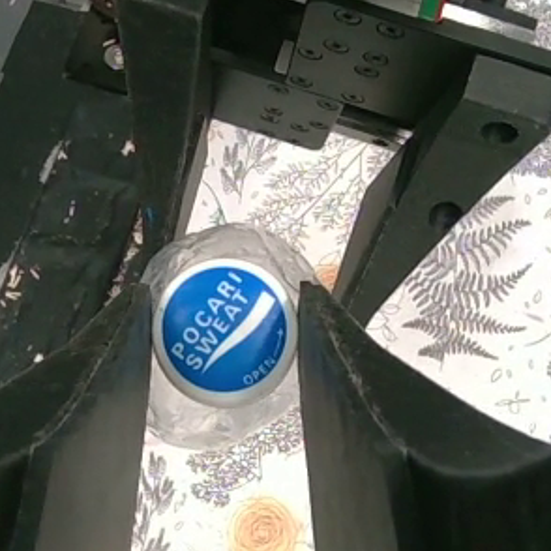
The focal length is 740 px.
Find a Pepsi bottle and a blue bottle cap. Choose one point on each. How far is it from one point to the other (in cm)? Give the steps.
Pepsi bottle: at (222, 283), depth: about 14.7 cm
Blue bottle cap: at (225, 328), depth: about 14.5 cm
Difference across the image: about 0.9 cm
Depth difference = 14.7 - 14.5 = 0.2 cm
Straight-line distance = sqrt(difference across the image^2 + depth difference^2) = sqrt(0.9^2 + 0.2^2) = 0.9 cm
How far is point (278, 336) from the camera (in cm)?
14.6
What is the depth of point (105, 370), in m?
0.099
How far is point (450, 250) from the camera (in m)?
0.477
